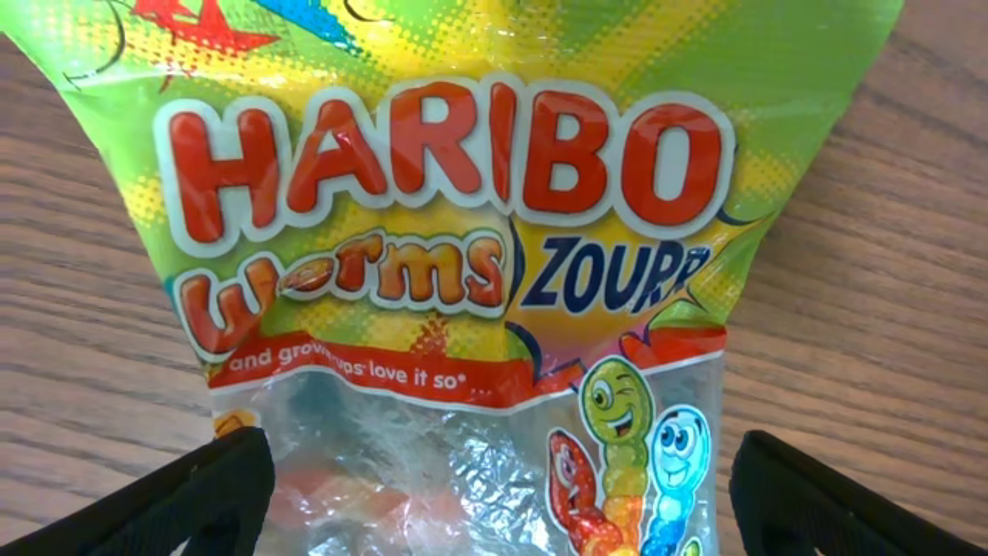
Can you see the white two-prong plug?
no

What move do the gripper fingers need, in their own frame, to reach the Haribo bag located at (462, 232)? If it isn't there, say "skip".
left by 0.6 centimeters, up by 3.7 centimeters, forward by 2.3 centimeters

